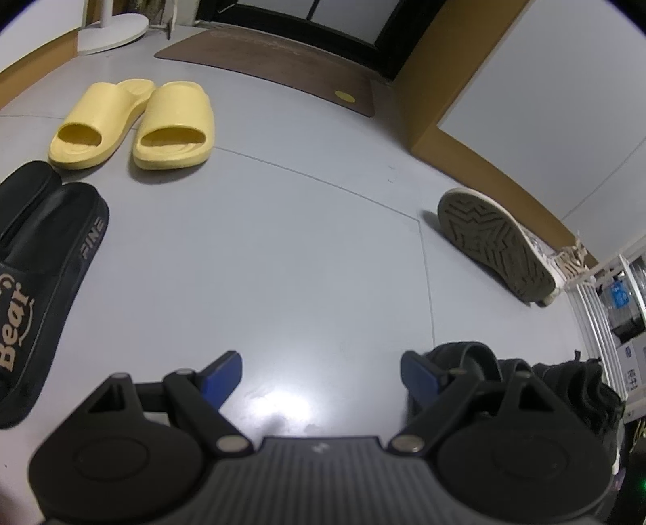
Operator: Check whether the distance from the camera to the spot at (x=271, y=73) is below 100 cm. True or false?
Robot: true
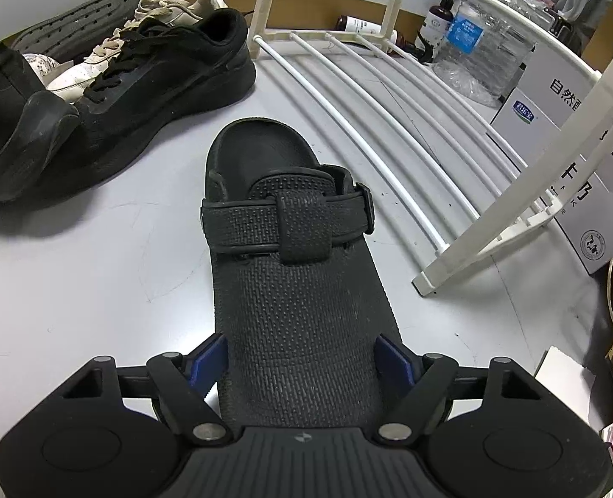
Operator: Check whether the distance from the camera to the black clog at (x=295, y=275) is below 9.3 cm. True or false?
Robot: false
